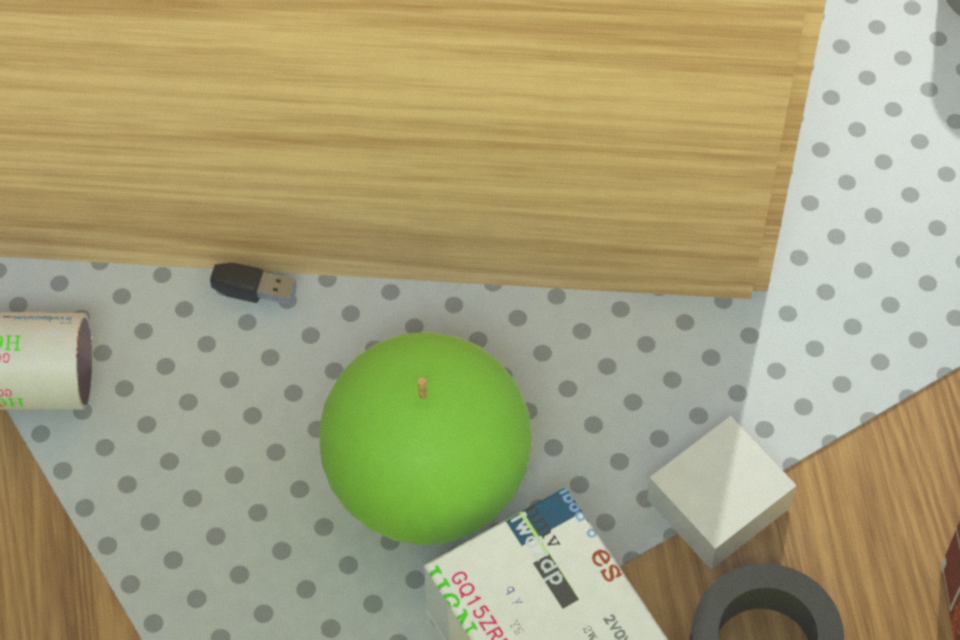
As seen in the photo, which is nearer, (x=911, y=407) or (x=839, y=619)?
(x=839, y=619)

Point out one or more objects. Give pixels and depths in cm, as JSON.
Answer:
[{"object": "block", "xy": [720, 492], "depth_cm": 83.1}]

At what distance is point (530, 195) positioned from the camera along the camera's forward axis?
0.832 metres

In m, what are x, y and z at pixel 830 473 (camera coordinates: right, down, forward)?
(0.119, 0.052, 0.855)

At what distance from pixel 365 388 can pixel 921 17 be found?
0.912 feet

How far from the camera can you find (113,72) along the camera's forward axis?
0.782m

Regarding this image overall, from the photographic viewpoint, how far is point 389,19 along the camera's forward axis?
74.6 centimetres

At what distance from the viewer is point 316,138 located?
2.653 feet

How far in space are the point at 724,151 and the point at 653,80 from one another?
0.046m

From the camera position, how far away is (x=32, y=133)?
81.8 cm

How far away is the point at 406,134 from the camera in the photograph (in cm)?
80.3

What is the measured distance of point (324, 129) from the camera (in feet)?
2.636

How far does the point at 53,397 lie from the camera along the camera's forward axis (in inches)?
33.29

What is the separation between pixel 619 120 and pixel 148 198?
169mm

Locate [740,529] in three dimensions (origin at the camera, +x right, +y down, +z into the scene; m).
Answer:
(0.085, 0.069, 0.825)

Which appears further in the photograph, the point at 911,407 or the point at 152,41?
the point at 911,407

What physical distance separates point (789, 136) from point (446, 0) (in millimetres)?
128

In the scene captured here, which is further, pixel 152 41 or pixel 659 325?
pixel 659 325
